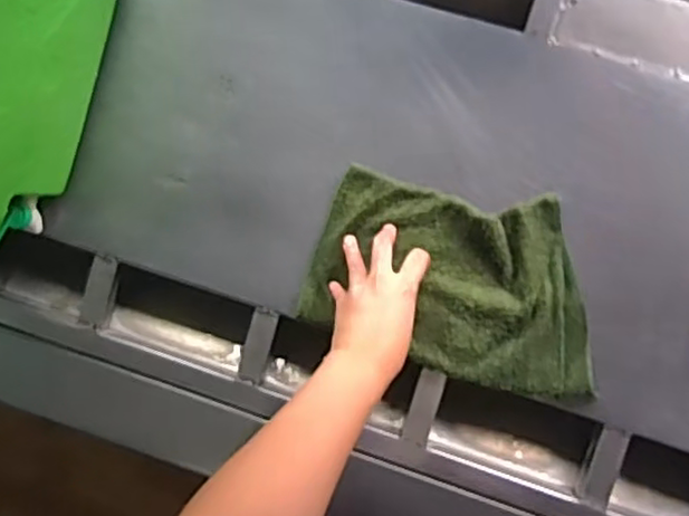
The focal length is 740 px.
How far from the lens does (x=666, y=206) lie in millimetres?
707

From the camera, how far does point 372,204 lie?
28.09 inches

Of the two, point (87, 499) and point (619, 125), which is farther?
point (87, 499)

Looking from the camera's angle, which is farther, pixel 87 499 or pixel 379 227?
pixel 87 499

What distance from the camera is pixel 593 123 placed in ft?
2.29

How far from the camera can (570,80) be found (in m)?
0.69

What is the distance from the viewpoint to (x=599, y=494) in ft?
2.39

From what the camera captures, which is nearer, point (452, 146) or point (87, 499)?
point (452, 146)

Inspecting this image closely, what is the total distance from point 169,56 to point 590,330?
484mm

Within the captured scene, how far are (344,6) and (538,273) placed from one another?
314mm

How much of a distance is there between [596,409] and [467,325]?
0.460ft

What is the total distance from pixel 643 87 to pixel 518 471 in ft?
1.27

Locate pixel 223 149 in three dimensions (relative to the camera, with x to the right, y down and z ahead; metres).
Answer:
(-0.119, -0.107, 0.715)

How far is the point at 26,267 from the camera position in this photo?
2.585 feet

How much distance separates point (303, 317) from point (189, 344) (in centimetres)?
14.2

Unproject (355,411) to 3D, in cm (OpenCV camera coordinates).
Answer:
(0.7, 11.2, 56.0)

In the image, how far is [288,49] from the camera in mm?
707

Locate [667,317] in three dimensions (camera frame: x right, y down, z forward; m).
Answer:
(0.302, 0.054, 0.723)

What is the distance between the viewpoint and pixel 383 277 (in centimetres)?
65.1

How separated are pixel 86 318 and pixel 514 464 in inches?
17.86

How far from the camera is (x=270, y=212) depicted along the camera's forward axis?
2.370ft
